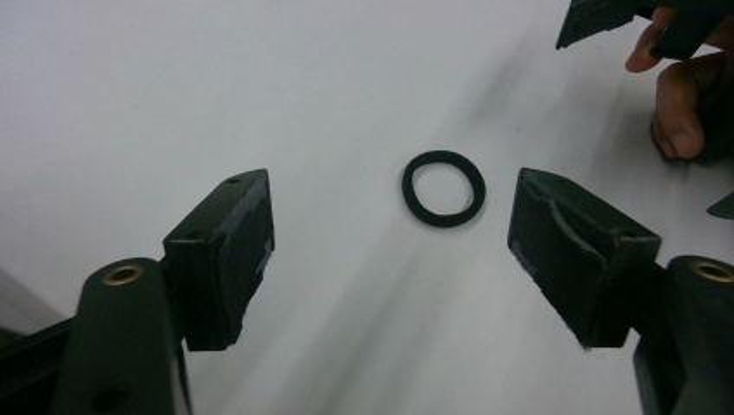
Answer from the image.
The spot at (546, 377) lies at roughly 16 cm from the camera.
Of the spot at (404, 244) and the spot at (656, 75), the one sitting further away is the spot at (656, 75).
The spot at (456, 358) is more remote from the camera than the spot at (534, 253) by 7 cm.
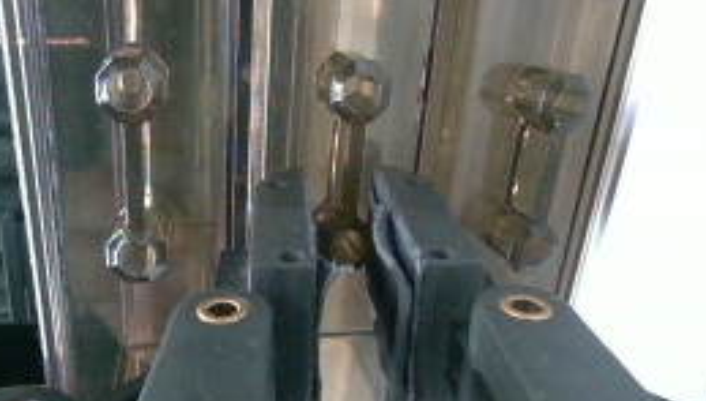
The spot at (423, 105) lies at roughly 10 cm from the camera.
Of the spot at (472, 99) and the spot at (25, 36), the one sitting further away is the spot at (472, 99).
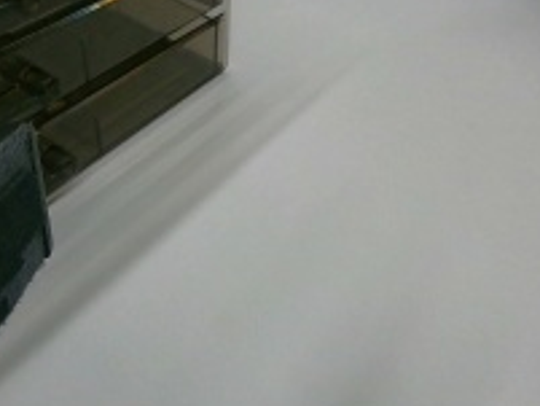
The spot at (122, 146) lies at roughly 25 cm from the camera.
